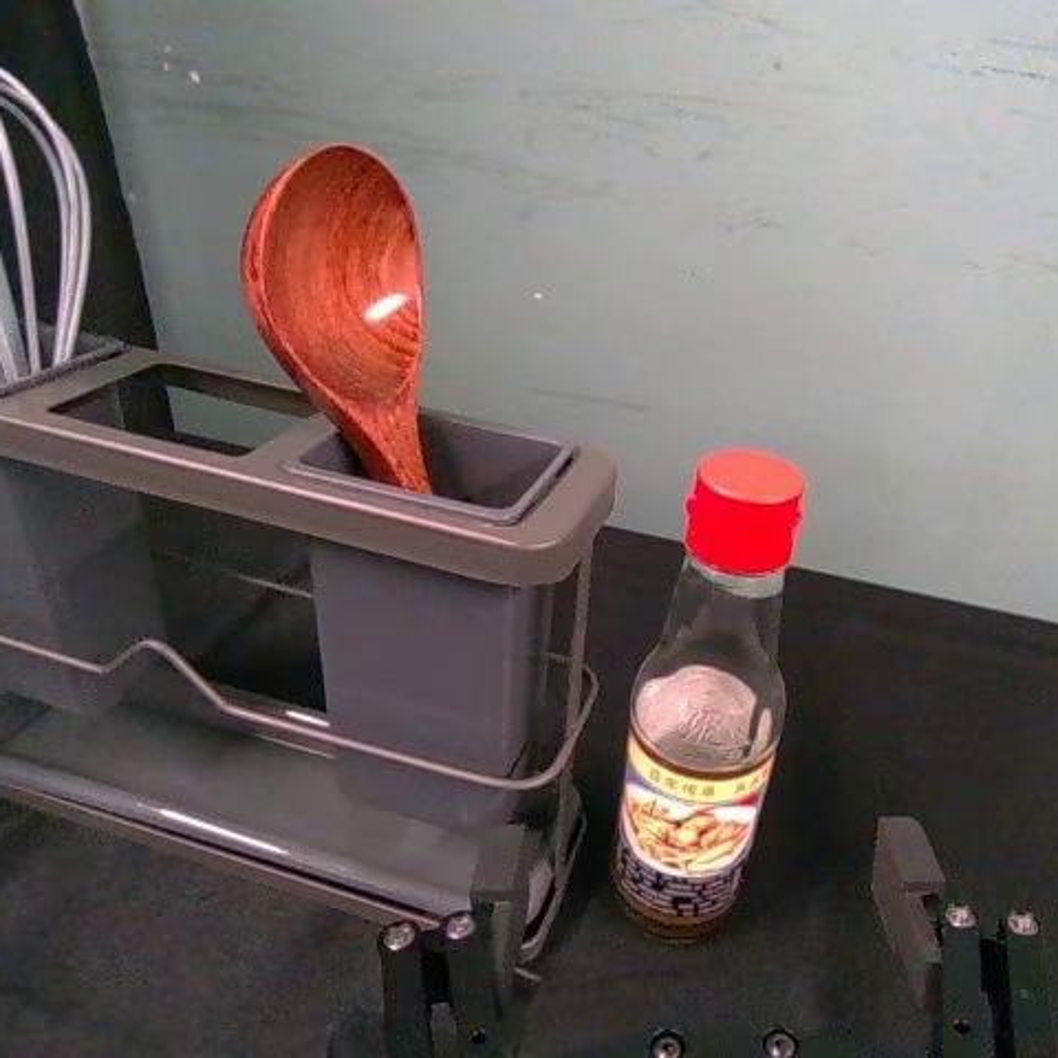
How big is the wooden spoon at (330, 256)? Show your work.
Real size ≈ 6.9 cm
Edges: (324, 146), (341, 430)
Size in pixels = √((341 − 324)² + (430 − 146)²) = 285 px
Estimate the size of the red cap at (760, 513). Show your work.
Real size ≈ 2.9 cm
Edges: (688, 507), (800, 517)
Size in pixels = √((800 − 688)² + (517 − 507)²) = 112 px
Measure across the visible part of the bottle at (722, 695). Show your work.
Real size ≈ 4.4 cm
Edges: (635, 681), (783, 706)
Size in pixels = √((783 − 635)² + (706 − 681)²) = 150 px
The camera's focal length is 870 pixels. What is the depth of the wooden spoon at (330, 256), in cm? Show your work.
Distance from the camera = focal length × real size ÷ size in pixels = 870 × 6.9 ÷ 285 = 21.1 cm
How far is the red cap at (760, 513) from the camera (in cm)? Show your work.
Distance from the camera = focal length × real size ÷ size in pixels = 870 × 2.9 ÷ 112 = 22.5 cm
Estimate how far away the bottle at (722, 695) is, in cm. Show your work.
Distance from the camera = focal length × real size ÷ size in pixels = 870 × 4.4 ÷ 150 = 25.5 cm
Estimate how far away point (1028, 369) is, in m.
0.720
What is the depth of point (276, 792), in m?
0.317
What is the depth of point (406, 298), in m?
0.247
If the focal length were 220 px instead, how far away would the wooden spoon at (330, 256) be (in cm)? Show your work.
Distance from the camera = focal length × real size ÷ size in pixels = 220 × 6.9 ÷ 285 = 5.3 cm
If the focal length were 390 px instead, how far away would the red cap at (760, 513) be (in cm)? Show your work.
Distance from the camera = focal length × real size ÷ size in pixels = 390 × 2.9 ÷ 112 = 10.1 cm
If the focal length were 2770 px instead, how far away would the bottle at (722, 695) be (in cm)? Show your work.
Distance from the camera = focal length × real size ÷ size in pixels = 2770 × 4.4 ÷ 150 = 81.3 cm
